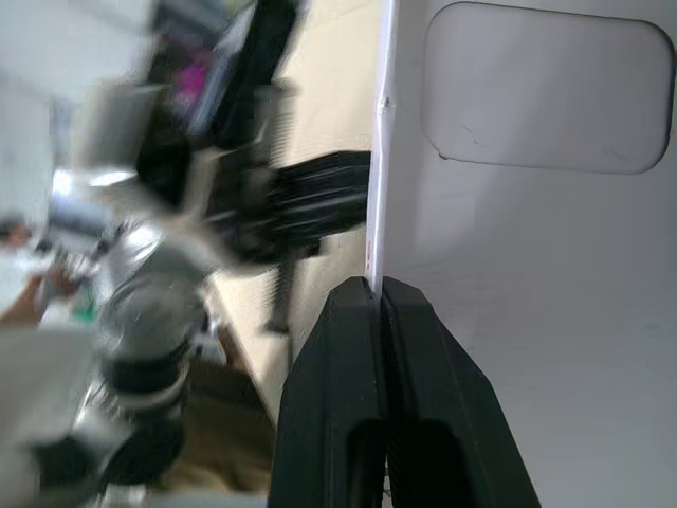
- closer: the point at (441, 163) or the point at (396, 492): the point at (396, 492)
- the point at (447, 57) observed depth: 12 cm
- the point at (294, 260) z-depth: 18 cm
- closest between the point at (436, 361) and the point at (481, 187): the point at (436, 361)
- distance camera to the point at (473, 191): 12 cm
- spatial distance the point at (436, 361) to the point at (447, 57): 10 cm
